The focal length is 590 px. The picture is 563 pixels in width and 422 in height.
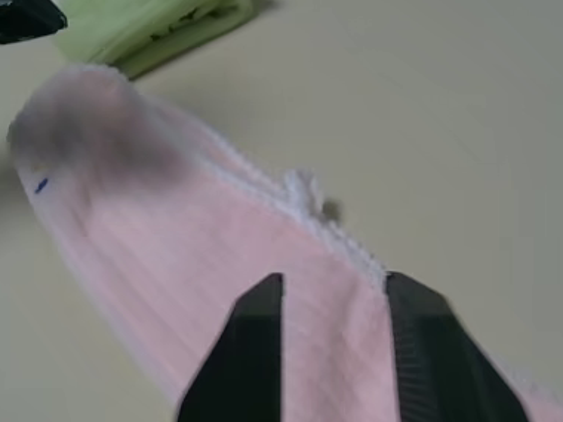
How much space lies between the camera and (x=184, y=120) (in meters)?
0.407

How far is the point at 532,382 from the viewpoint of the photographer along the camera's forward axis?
226 mm

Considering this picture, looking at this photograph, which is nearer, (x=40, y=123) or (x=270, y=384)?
(x=270, y=384)

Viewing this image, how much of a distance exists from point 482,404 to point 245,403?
0.117 ft

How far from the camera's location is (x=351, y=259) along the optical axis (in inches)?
11.46

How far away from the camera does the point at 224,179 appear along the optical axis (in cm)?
35.3

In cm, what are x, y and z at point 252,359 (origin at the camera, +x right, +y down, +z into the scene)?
(-0.5, 2.5, 9.5)

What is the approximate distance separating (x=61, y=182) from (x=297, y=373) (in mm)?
227

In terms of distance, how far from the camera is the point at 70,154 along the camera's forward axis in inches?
16.11

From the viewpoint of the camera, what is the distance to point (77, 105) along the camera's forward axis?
1.423ft

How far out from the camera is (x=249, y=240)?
32.0cm

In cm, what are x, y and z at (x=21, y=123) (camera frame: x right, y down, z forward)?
(-19.7, -6.6, 44.8)

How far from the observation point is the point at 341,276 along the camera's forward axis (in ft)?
0.938

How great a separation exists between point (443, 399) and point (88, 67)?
430 millimetres

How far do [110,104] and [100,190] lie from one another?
78 mm

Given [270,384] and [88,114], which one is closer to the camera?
[270,384]
